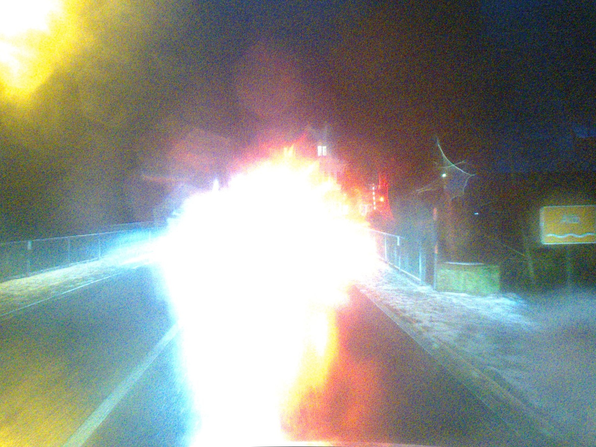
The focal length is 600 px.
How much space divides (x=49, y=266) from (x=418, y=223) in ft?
72.9

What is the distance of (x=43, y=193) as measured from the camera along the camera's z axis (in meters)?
26.6

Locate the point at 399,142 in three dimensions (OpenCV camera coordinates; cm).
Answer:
(572, -438, 3391)

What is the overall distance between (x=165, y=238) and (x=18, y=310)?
21.3 metres

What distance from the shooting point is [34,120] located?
22884 mm

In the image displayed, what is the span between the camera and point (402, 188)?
31.3 m

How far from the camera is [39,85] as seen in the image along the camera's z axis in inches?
940

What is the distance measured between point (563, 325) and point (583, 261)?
15.5 meters

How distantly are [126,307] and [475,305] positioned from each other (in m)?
6.00

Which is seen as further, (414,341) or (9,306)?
(9,306)

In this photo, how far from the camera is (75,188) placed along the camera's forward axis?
26.3m

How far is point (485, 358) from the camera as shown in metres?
6.43

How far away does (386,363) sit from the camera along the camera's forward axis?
254 inches

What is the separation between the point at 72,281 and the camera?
1459cm

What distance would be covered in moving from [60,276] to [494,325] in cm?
1197

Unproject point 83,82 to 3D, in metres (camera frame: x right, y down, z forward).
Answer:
(-10.08, -6.34, 28.33)

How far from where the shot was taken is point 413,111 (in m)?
34.7

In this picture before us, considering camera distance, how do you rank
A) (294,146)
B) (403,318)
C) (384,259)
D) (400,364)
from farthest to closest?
(294,146) → (384,259) → (403,318) → (400,364)

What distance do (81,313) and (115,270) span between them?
789cm

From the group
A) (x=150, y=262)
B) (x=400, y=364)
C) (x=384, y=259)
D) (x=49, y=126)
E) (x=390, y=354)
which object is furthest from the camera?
(x=49, y=126)

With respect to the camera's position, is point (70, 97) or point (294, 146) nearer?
point (70, 97)

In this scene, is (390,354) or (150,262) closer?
(390,354)

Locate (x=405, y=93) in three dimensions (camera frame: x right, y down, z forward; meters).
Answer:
(6.22, -7.19, 34.88)
